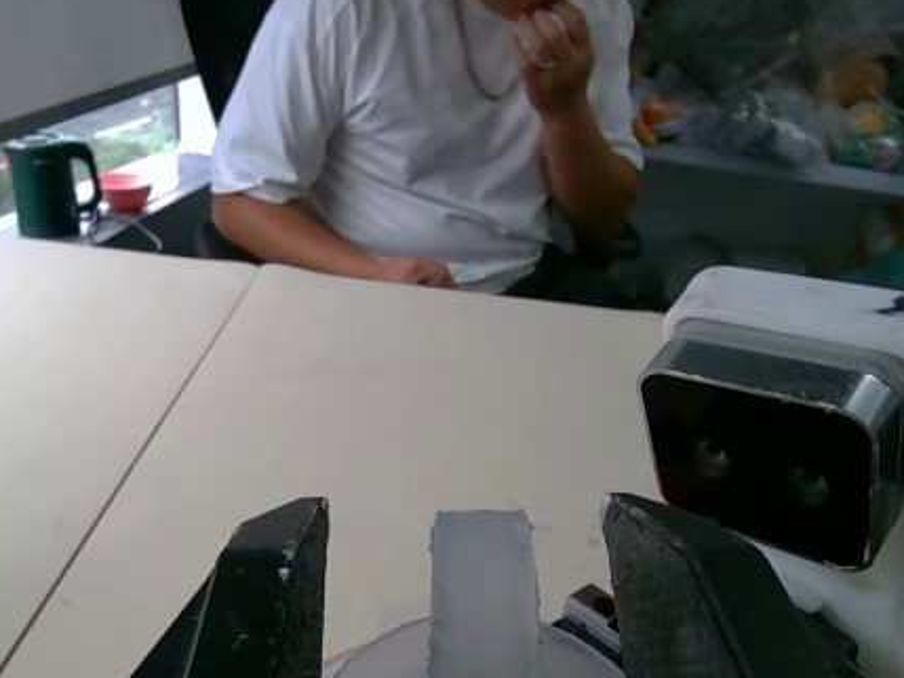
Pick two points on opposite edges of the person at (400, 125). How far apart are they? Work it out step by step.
True span ~ 51.4 cm
Edge pixels: (220, 125), (631, 125)
Apparent span = 631 - 220 = 411 px
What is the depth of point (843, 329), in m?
0.13
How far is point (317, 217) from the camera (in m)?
1.01
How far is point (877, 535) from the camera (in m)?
0.14
